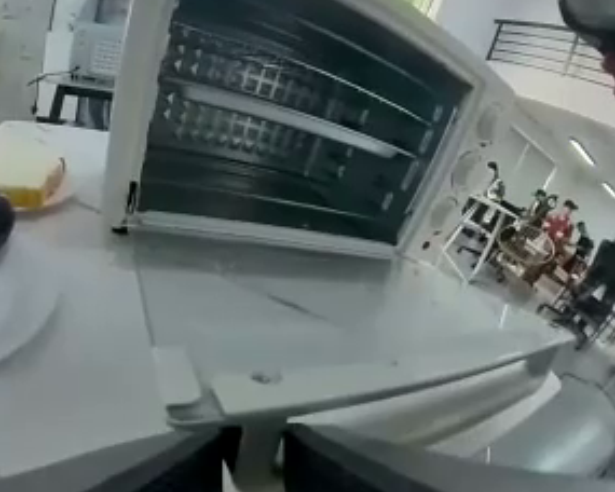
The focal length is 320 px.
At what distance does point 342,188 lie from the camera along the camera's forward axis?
1.237 feet

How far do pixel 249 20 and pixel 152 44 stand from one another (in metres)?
0.080

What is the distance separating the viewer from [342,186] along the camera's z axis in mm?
375

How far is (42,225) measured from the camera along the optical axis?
223 mm

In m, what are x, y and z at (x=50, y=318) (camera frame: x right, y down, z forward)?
(-0.150, 0.043, 0.152)

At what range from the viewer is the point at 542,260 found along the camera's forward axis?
169.17 inches

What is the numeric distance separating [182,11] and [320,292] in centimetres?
25.8

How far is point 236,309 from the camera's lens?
9.27 inches

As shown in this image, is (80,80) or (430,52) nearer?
(430,52)

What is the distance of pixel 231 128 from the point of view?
0.275 meters

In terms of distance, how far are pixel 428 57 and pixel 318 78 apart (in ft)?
0.381

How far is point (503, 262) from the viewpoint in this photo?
148.85 inches

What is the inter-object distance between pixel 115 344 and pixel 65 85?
155.3 cm

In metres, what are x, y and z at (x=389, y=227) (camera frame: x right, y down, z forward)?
(0.107, -0.024, 0.425)

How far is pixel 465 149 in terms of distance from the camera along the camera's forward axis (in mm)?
370

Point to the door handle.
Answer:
(428,380)

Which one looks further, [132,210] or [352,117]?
[352,117]

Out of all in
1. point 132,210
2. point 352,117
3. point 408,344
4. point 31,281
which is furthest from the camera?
point 352,117

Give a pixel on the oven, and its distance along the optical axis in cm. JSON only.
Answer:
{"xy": [296, 104], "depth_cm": 28.8}
